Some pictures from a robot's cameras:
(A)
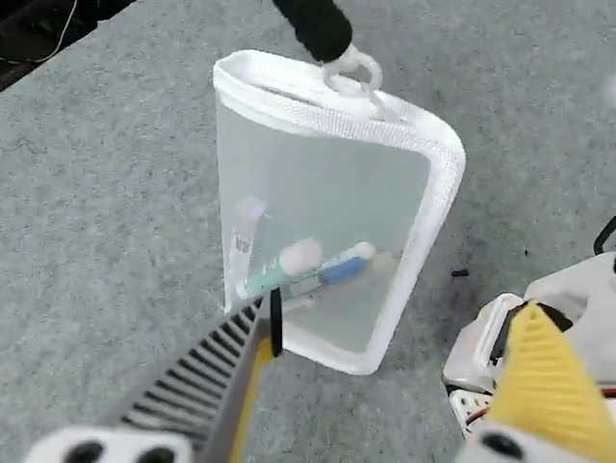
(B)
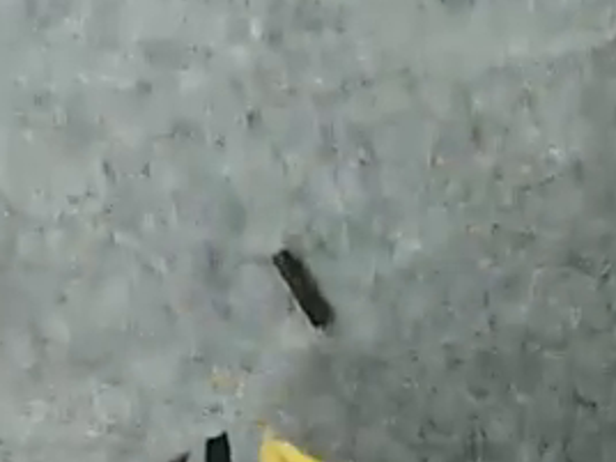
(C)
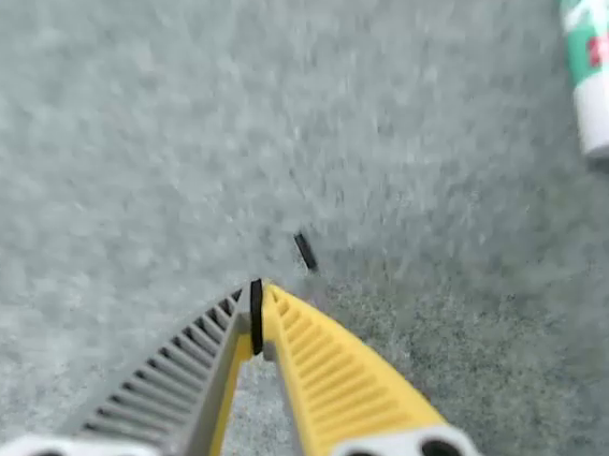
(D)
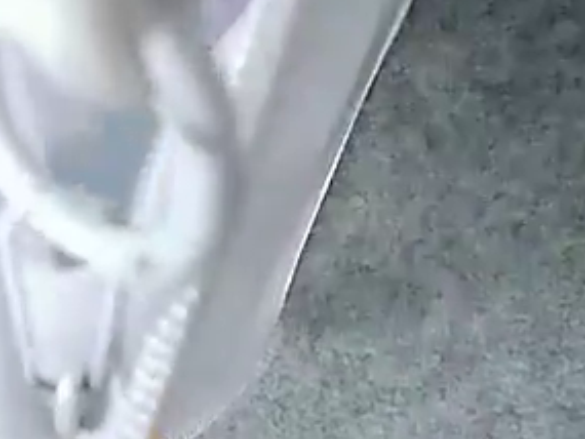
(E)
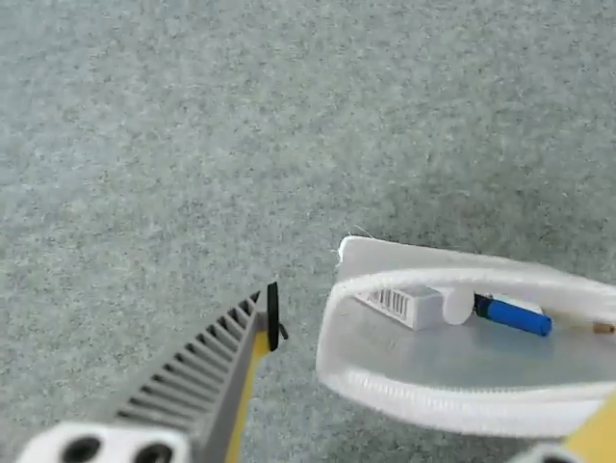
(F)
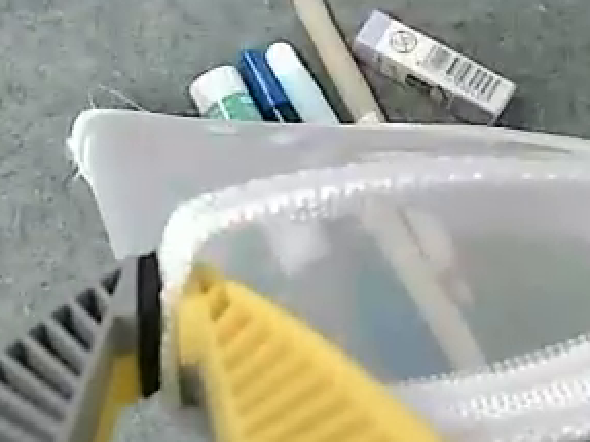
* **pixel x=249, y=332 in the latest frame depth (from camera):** 11.8cm
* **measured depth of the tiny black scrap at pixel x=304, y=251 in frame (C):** 15.9cm
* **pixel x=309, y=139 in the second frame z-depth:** 15.5cm
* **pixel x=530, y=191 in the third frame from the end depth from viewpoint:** 26.8cm
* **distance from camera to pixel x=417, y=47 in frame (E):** 36.9cm
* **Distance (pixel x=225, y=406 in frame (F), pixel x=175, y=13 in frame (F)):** 27.8cm
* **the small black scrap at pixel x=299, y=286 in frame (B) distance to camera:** 15.1cm
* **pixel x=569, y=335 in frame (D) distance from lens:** 26.6cm
